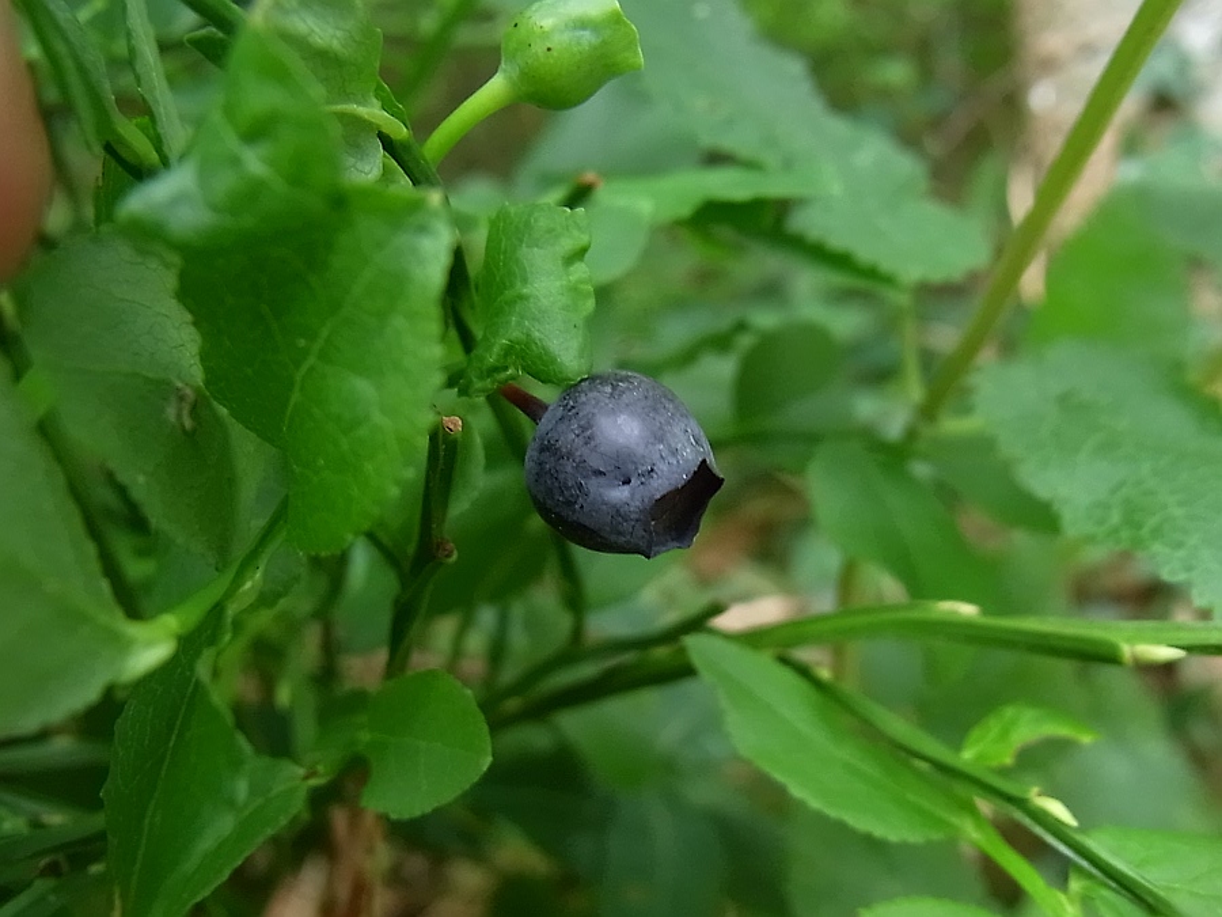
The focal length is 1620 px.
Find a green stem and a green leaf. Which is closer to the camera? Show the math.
Green stem: at (885, 624), depth ≈ 8.4 cm
Green leaf: at (307, 292), depth ≈ 5.8 cm
Depths: 5.8 < 8.4
Closer: green leaf
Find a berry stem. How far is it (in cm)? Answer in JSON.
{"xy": [469, 116], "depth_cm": 7.0}
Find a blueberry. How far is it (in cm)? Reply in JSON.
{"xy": [621, 466], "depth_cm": 6.5}
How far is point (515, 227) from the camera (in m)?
0.065
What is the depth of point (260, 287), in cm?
5.9
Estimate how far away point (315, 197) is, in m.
0.054
